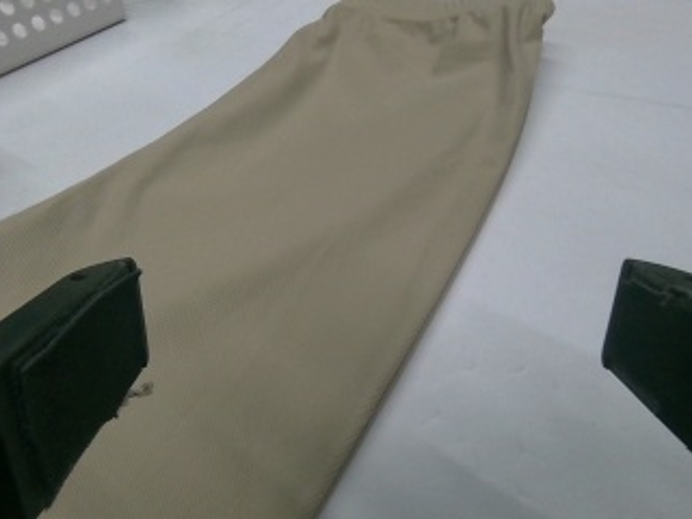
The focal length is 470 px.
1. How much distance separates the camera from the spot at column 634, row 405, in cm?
I'd say 13.5 cm.
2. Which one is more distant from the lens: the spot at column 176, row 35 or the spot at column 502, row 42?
The spot at column 176, row 35, I'd say.
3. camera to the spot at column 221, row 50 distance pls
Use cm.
Roughly 33.2 cm.
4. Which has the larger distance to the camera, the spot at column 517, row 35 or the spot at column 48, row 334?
The spot at column 517, row 35 is deeper.
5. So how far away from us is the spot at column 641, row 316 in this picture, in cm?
About 8.0 cm from the camera.
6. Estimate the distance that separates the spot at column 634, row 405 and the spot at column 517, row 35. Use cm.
Just about 23.5 cm.
